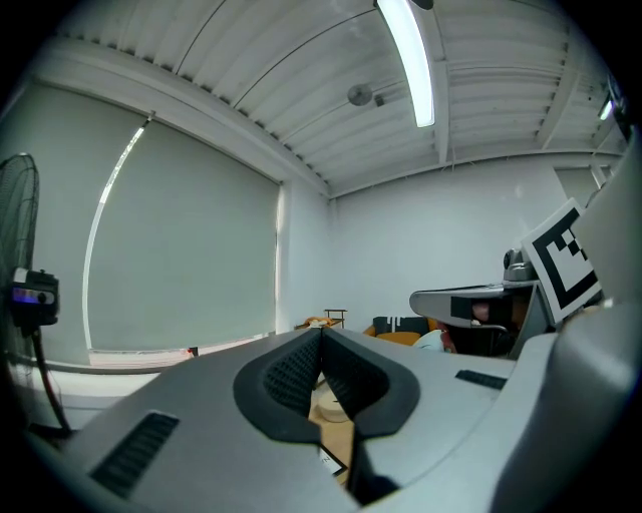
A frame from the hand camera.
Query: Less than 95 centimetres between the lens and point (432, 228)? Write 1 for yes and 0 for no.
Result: 0
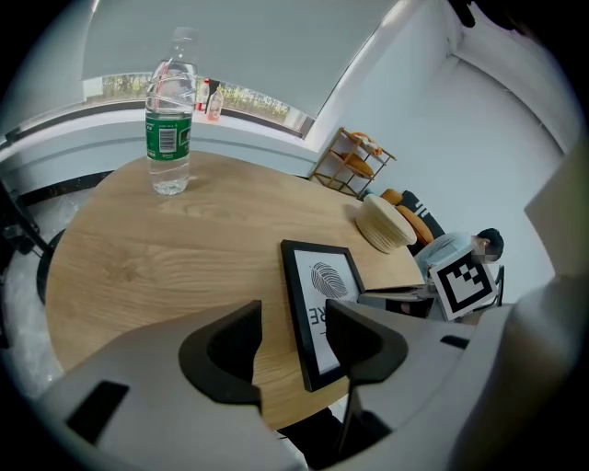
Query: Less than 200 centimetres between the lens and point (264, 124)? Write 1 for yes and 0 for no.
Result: 1
